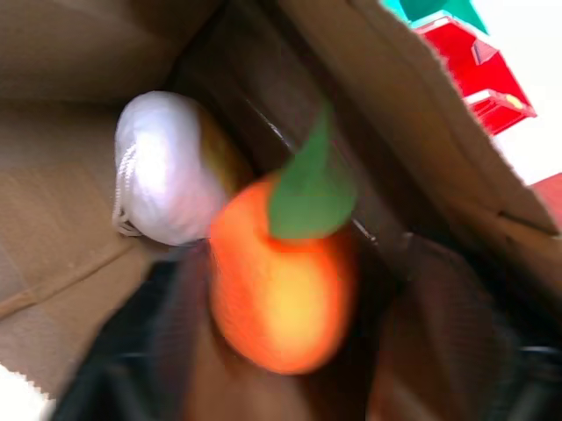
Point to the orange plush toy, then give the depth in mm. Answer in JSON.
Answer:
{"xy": [281, 281], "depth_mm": 99}

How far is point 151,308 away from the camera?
69 millimetres

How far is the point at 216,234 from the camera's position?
0.349 ft

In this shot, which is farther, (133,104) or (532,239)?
(133,104)

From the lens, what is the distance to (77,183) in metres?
0.134

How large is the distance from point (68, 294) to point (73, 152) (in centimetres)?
5.9

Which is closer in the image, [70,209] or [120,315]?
[120,315]

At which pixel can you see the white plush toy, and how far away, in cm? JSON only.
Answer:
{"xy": [162, 167], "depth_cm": 12.0}

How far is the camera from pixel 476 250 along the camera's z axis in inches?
3.19

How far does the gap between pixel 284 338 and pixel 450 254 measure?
0.051 meters

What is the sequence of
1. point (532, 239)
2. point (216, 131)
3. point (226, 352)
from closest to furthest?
point (532, 239) → point (226, 352) → point (216, 131)

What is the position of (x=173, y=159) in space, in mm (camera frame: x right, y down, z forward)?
(-37, -18, 123)

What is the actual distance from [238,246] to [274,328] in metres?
0.026

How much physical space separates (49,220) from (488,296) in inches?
5.30

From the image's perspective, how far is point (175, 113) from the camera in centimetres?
13.1

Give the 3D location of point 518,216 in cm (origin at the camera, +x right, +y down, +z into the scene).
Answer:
(4.3, 0.1, 6.1)

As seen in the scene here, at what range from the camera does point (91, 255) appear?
0.125 m

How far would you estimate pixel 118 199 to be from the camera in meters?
0.124

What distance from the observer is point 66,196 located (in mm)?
129
